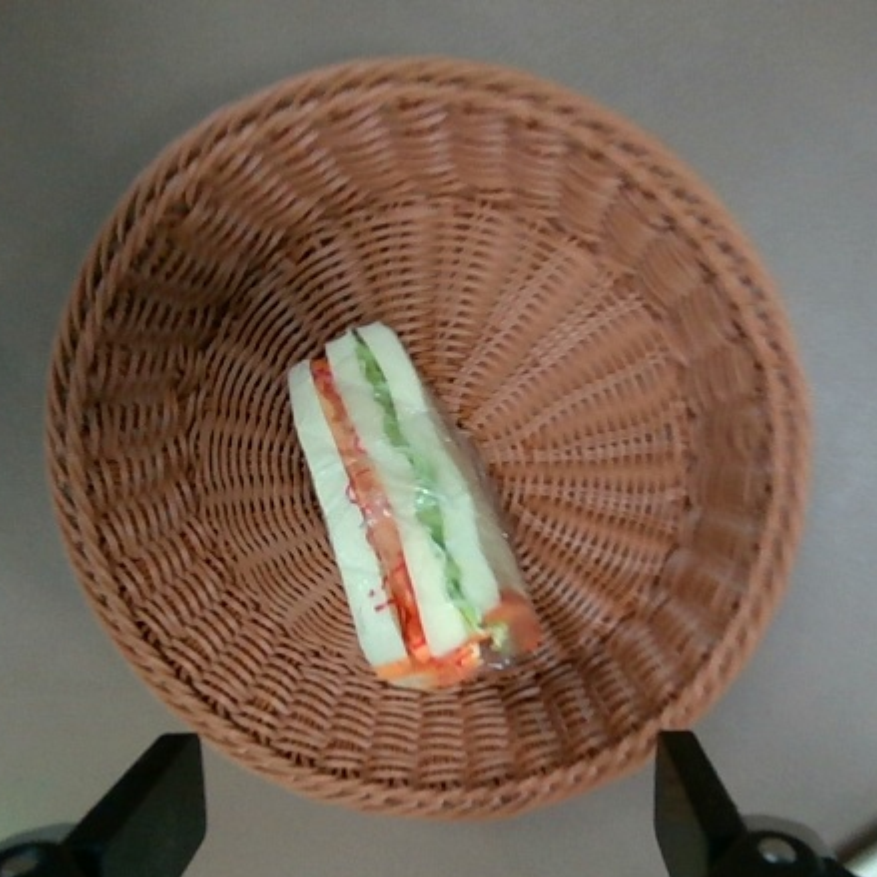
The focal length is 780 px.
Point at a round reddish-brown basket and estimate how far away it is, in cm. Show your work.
Location: (586, 310)
Edges: (48, 438), (808, 438)
Apparent span = 808 - 48 = 760 px
Physical span ≈ 28.7 cm
Distance = focal length × physical span / apparent span = 780 × 28.7 / 760 = 29.5 cm
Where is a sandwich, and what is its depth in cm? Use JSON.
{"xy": [440, 608], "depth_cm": 22.6}
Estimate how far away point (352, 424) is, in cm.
27.3
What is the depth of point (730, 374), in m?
0.296
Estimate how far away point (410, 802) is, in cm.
32.5
